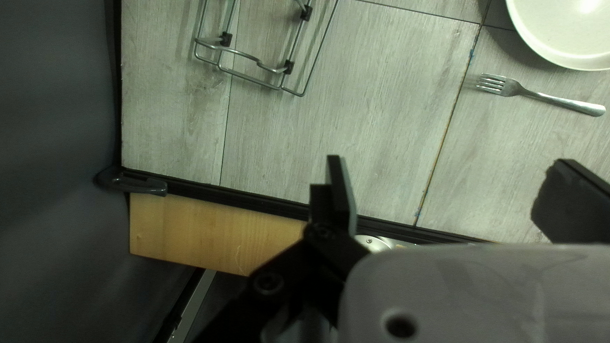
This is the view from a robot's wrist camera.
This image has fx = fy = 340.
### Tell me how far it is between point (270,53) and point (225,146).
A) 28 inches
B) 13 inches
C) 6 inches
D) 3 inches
C

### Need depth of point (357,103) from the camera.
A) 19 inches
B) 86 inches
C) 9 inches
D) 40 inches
A

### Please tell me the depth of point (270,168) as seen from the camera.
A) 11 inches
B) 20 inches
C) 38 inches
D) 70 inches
B

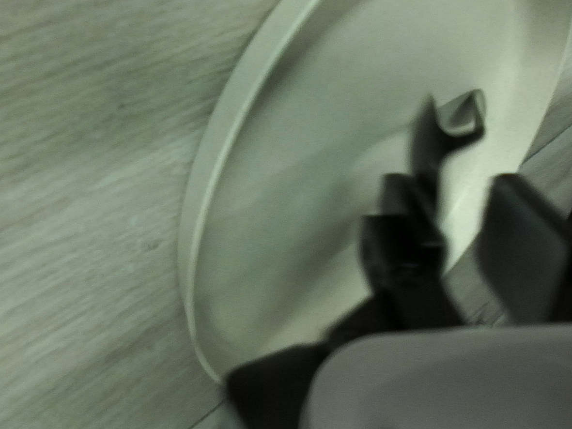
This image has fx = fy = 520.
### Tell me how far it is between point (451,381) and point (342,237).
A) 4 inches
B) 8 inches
B

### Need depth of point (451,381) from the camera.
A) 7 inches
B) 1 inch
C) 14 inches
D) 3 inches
D

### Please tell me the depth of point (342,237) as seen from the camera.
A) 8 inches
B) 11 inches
B

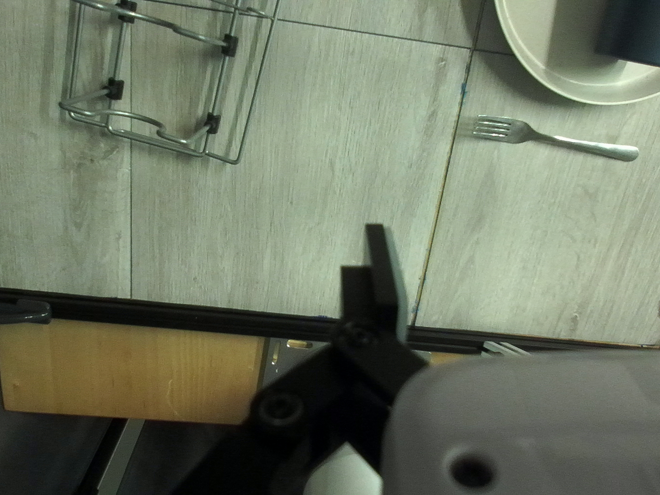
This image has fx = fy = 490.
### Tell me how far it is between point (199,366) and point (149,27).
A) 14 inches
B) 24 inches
A

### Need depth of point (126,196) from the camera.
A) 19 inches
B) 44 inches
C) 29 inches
A

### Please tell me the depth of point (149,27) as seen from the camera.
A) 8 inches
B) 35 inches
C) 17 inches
C

